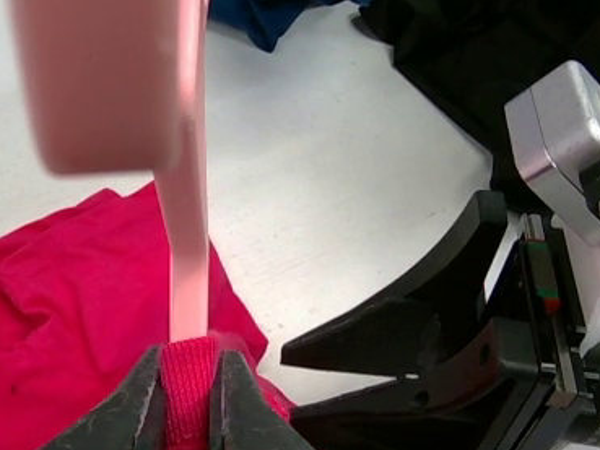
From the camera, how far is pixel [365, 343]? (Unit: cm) ~29.5 centimeters
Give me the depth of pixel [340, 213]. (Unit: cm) ~52.7 centimeters
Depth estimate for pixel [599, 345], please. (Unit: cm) ~23.7 centimeters
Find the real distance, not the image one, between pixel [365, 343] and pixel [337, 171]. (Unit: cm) ~26.9 centimeters
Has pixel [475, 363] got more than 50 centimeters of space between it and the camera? No
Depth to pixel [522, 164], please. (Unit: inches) ~7.9 inches
